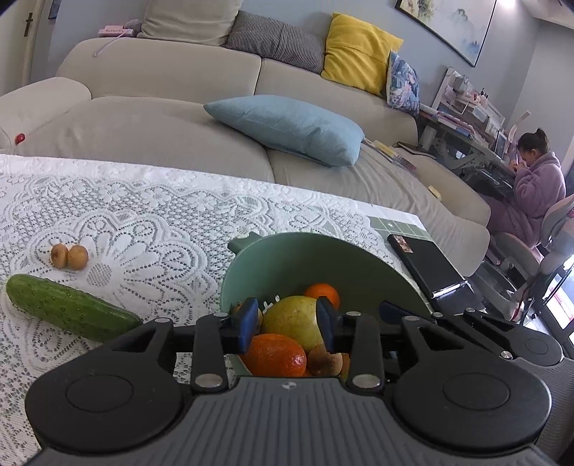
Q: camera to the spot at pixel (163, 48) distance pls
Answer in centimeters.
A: 85.1 centimeters
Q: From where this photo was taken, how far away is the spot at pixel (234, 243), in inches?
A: 8.8 inches
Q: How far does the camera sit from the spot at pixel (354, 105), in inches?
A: 47.5 inches
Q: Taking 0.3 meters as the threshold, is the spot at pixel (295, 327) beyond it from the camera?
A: no
